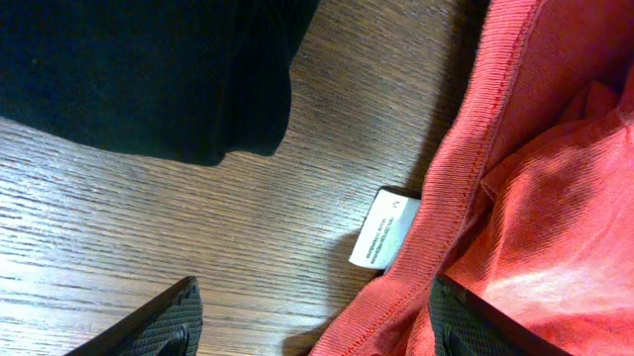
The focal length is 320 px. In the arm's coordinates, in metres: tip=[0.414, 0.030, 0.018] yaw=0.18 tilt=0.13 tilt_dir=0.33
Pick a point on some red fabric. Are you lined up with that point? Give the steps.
Red fabric: at (522, 228)
Where the gripper would land: (306, 240)
Error right in the image ≈ 0.063 m
Error up in the image ≈ 0.017 m
Image right, in the arm's axes = (cos(yaw), sin(yaw)) = (cos(0.18), sin(0.18)) = (0.984, 0.179)
Image up, in the arm's axes = (-sin(yaw), cos(yaw)) = (-0.179, 0.984)
Move = error right · image right + error up · image up = 0.063 · (0.984, 0.179) + 0.017 · (-0.179, 0.984) = (0.059, 0.028) m
New position = tip + move = (0.414, 0.030) + (0.059, 0.028) = (0.473, 0.058) m
Distance to move = √(0.059² + 0.028²) = 0.065 m
Lined up (within 0.02 m)? 0.065 ≥ 0.02, so no
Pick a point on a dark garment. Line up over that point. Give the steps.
Dark garment: at (151, 78)
Where the gripper would land: (306, 240)
Error right in the image ≈ -0.029 m
Error up in the image ≈ 0.063 m
Image right, in the arm's axes = (cos(yaw), sin(yaw)) = (cos(0.18), sin(0.18)) = (0.984, 0.179)
Image up, in the arm's axes = (-sin(yaw), cos(yaw)) = (-0.179, 0.984)
Move = error right · image right + error up · image up = -0.029 · (0.984, 0.179) + 0.063 · (-0.179, 0.984) = (-0.040, 0.057) m
New position = tip + move = (0.414, 0.030) + (-0.040, 0.057) = (0.374, 0.087) m
Distance to move = √((-0.040)² + 0.057²) = 0.070 m
Lined up before moving (within 0.02 m)? 0.070 ≥ 0.02, so no
